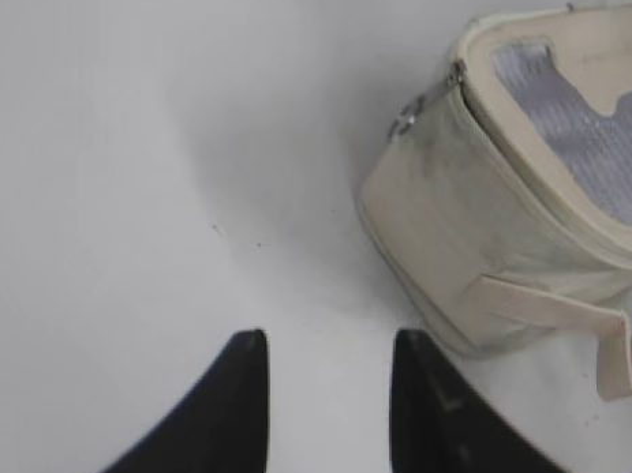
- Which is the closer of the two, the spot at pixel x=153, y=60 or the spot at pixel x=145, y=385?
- the spot at pixel x=145, y=385
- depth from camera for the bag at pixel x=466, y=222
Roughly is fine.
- 32 centimetres
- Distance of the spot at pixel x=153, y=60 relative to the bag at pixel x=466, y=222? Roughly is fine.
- 25 centimetres
